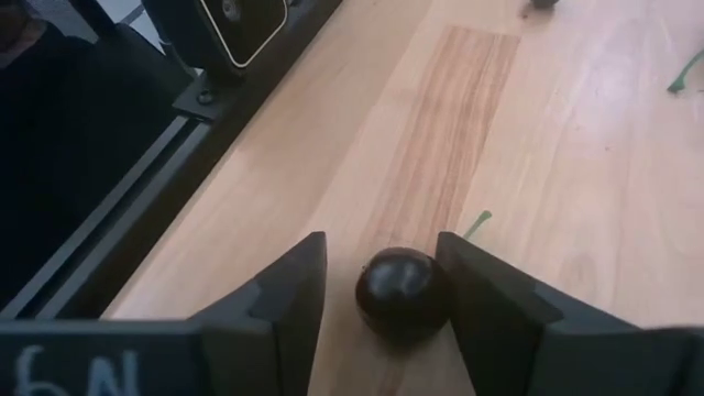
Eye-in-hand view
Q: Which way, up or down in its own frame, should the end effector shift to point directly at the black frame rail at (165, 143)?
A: up
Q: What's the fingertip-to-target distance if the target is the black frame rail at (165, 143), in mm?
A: around 89 mm
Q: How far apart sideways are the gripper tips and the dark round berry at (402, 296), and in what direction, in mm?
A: 2 mm right
